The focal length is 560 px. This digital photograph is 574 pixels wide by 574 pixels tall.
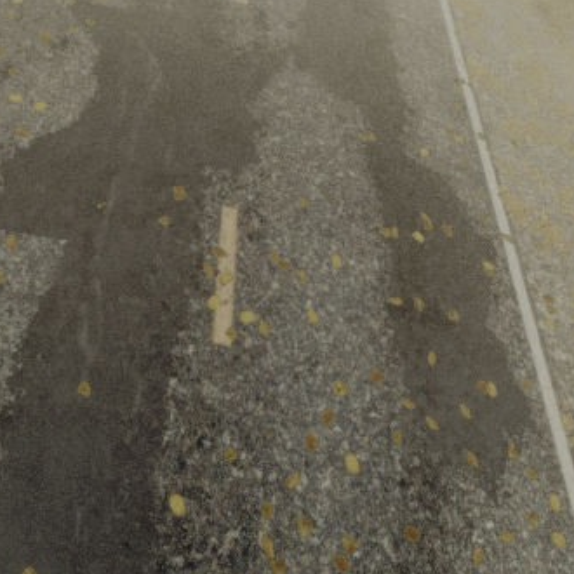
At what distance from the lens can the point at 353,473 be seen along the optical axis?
539 cm

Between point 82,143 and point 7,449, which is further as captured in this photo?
point 82,143

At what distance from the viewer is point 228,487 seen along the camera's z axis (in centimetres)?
488

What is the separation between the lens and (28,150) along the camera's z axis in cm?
531

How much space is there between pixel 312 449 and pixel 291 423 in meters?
0.27

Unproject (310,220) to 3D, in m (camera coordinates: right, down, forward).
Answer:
(0.24, -0.77, 6.31)

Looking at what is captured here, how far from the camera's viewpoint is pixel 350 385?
5712 mm

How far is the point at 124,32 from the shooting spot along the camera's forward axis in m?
6.39

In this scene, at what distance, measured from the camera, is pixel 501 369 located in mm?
6600

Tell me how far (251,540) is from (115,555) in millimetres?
1064

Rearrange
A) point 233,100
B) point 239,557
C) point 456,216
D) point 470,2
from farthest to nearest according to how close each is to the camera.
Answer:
point 470,2, point 456,216, point 233,100, point 239,557

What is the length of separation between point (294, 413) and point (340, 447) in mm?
485

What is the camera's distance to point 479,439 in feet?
20.0

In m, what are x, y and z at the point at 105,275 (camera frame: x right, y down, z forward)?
(-1.72, -0.11, 5.11)

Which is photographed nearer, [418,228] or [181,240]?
[181,240]

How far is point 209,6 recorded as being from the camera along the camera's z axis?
712 centimetres

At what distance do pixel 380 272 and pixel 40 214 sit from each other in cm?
365

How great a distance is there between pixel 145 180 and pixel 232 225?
1.05 metres

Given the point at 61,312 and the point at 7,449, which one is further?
the point at 61,312

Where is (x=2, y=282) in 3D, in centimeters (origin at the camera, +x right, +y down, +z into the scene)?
(-256, -3, 473)

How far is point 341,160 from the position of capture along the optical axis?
6867mm

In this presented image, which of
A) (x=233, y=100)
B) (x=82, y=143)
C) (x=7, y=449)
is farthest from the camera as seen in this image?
(x=233, y=100)

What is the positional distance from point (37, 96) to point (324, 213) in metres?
3.50
